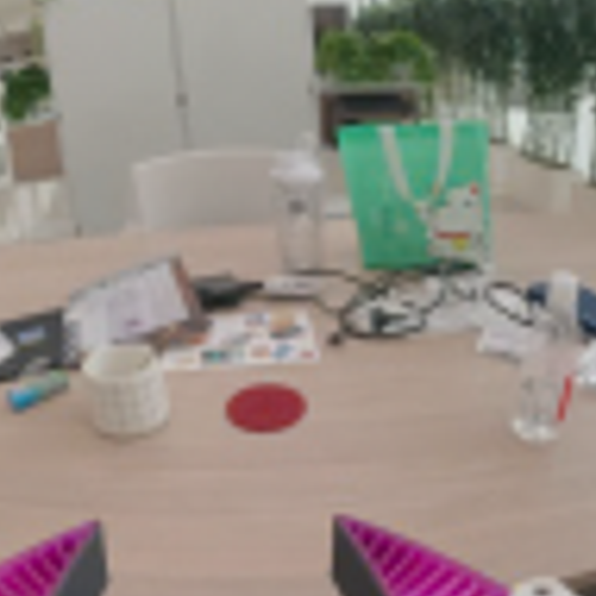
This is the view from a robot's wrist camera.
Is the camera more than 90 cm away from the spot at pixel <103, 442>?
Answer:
No
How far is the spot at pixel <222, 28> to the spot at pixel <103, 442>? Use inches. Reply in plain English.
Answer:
The vector from the spot at pixel <222, 28> to the spot at pixel <103, 442> has a length of 108.1 in.
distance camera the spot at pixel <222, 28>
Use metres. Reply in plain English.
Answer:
The z-distance from the camera to the spot at pixel <222, 28> is 2.736 m.
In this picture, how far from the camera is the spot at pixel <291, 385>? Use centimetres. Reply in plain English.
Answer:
The distance from the camera to the spot at pixel <291, 385> is 63.9 cm.
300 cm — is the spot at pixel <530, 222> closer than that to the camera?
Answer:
Yes
